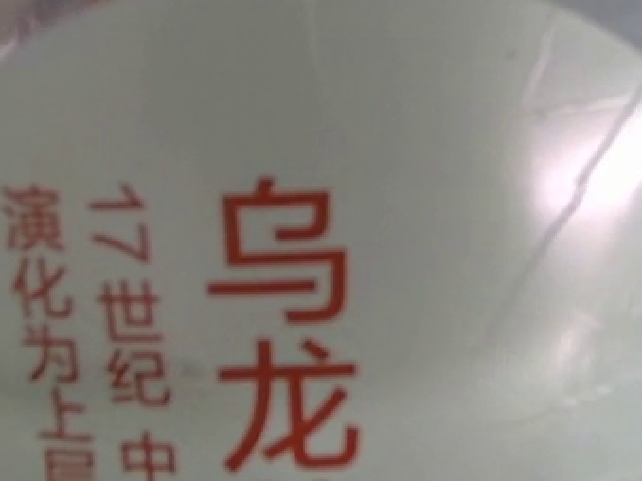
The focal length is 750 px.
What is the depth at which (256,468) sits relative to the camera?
0.053 m

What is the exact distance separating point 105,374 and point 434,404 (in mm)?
23

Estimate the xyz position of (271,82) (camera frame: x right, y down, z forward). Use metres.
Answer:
(-0.003, -0.010, 0.049)

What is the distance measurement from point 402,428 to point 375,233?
1.4 centimetres

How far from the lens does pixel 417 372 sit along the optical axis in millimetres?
52

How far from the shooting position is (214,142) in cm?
5.0

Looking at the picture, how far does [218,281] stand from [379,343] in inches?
0.47

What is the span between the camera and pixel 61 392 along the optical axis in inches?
2.13

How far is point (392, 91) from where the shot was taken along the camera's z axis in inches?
1.94

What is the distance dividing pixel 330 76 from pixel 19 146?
2.2 centimetres

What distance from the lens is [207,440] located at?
5.3cm

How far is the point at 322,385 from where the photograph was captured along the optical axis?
0.052 m

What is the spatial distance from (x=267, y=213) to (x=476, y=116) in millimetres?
16

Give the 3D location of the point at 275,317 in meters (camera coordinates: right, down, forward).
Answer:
(-0.003, 0.005, 0.052)

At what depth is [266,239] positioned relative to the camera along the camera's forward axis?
0.166 feet

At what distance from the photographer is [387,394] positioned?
5.2 centimetres

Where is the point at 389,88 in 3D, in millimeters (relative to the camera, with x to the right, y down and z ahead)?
(5, -10, 49)

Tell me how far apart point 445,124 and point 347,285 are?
1.3 cm
